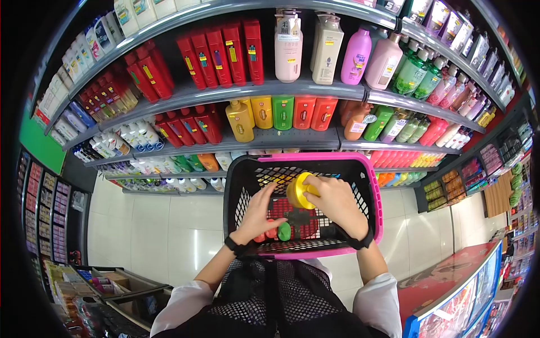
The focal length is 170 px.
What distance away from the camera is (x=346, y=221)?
295mm

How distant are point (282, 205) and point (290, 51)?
80.9 cm

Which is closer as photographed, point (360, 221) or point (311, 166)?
point (360, 221)

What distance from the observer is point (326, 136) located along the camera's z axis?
802 mm

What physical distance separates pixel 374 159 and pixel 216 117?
0.953m

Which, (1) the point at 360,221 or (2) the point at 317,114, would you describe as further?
(2) the point at 317,114

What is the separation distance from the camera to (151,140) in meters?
0.703

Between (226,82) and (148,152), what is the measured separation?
27.85 inches

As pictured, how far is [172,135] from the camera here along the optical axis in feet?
2.257

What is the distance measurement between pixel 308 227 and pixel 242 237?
627mm

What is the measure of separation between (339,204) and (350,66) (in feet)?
1.356

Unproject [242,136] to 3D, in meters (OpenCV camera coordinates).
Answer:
(-0.164, -0.167, 0.721)

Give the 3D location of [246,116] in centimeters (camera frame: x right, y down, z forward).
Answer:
(-13.5, -22.6, 63.9)

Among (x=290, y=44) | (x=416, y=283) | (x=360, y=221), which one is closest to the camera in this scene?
(x=360, y=221)

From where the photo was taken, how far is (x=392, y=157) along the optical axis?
975 mm

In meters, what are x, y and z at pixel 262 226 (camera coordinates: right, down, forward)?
(-0.045, 0.132, 0.426)

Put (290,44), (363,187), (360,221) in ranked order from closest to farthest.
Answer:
(360,221) < (290,44) < (363,187)

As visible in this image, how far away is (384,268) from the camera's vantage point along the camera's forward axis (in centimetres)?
29.9

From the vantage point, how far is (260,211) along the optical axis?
42.6 centimetres

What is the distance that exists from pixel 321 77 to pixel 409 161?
1017 millimetres

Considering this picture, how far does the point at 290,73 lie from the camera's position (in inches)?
17.18

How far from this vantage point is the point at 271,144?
0.824 meters
